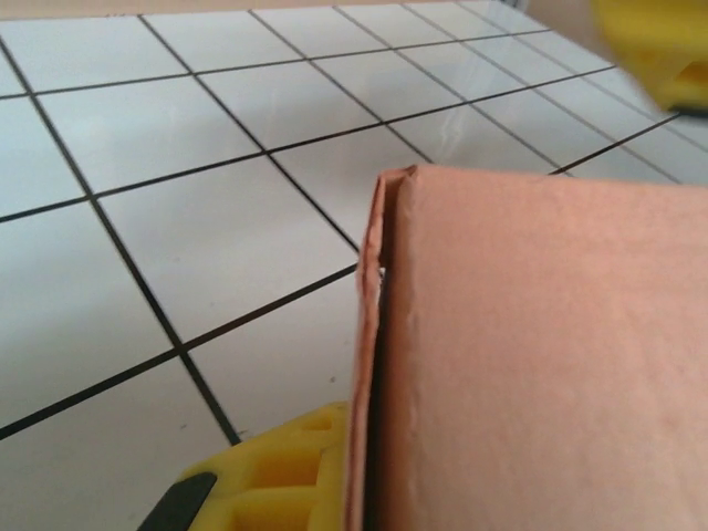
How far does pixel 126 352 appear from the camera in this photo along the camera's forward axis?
0.17 metres

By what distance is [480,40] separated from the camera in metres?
0.49

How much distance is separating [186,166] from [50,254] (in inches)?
3.35

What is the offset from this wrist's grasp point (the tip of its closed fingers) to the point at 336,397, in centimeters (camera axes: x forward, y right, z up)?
(8.1, -0.7, -1.7)

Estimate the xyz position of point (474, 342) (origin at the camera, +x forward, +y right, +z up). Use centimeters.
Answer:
(3.6, 1.0, -0.6)

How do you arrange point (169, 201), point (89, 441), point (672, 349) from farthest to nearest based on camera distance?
point (169, 201) → point (89, 441) → point (672, 349)

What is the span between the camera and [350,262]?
0.22 metres

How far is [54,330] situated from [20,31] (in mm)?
253

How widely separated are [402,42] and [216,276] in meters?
0.34

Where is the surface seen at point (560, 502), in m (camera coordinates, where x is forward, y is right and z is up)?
(0.031, 0.015, -0.017)

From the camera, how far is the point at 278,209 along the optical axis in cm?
23.8

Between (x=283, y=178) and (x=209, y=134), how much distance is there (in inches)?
2.28

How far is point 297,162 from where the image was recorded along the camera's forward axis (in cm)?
26.9

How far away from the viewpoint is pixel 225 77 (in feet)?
1.03

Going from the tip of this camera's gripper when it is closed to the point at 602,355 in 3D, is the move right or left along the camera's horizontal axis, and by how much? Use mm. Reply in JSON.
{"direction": "right", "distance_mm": 20}

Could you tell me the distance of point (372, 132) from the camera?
310 mm

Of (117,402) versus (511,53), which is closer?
(117,402)

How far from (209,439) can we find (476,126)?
0.30m

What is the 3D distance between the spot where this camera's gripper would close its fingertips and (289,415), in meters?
0.08

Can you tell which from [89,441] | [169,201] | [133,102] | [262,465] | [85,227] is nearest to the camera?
[262,465]

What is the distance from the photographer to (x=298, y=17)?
417 mm

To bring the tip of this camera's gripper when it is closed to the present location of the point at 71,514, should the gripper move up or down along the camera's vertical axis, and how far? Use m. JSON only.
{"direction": "down", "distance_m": 0.041}

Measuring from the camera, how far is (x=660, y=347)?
3.7cm

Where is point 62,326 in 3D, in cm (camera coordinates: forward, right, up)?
(16.9, -11.3, -2.3)

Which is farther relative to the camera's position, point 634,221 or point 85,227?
point 85,227

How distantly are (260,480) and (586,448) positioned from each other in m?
0.06

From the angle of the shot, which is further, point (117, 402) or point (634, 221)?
point (117, 402)
